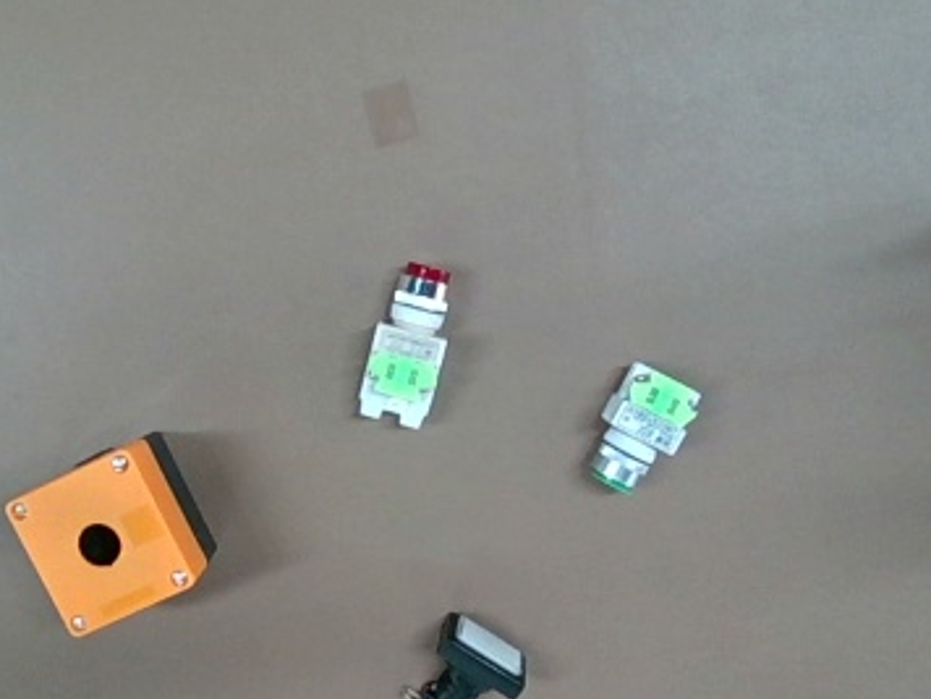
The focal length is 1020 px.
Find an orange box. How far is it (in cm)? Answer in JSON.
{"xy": [118, 540], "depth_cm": 52.2}
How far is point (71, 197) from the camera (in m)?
0.538
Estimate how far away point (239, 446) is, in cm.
55.7
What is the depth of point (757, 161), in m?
0.520
